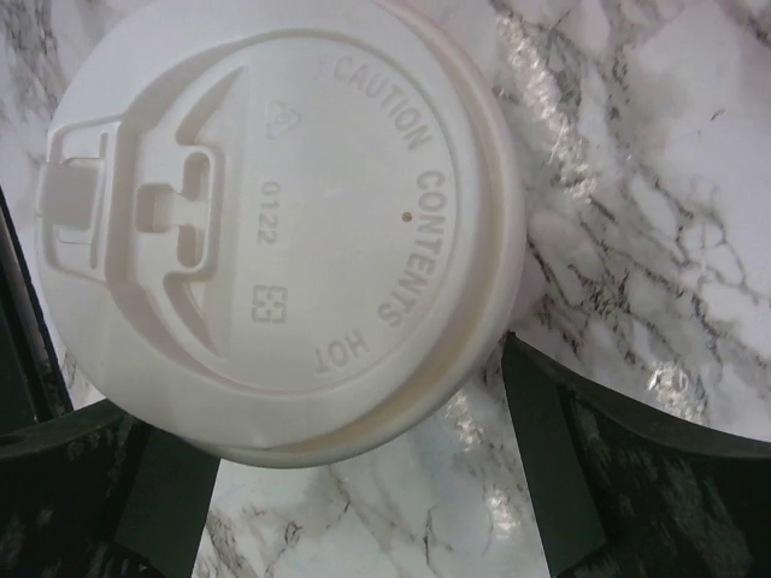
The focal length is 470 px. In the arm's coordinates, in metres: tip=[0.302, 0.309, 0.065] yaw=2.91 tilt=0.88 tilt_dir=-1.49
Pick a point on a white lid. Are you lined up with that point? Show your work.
White lid: pixel (282, 222)
Spot straight below the gripper: (416, 332)
Error right in the image ≈ 0.015 m (as if seen from straight overhead; perspective puts the point's pixel left of the landing spot)
Error up in the image ≈ 0.034 m
Image right, in the arm's axes = (cos(yaw), sin(yaw)) = (cos(2.91), sin(2.91)) = (-0.973, 0.230)
Image up, in the arm's axes = (-sin(yaw), cos(yaw)) = (-0.230, -0.973)
Move = error right × image right + error up × image up = 0.015 × (-0.973, 0.230) + 0.034 × (-0.230, -0.973) = (-0.022, -0.030) m
New position = tip + move = (0.302, 0.309) + (-0.022, -0.030) = (0.280, 0.279) m
Distance to move = √((-0.022)² + (-0.030)²) = 0.037 m
Lined up (within 0.02 m)? 0.037 ≥ 0.02, so no
